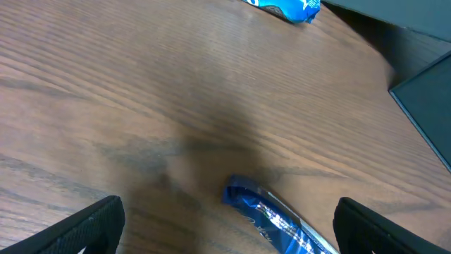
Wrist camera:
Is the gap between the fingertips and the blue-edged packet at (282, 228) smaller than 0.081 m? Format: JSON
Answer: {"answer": false}
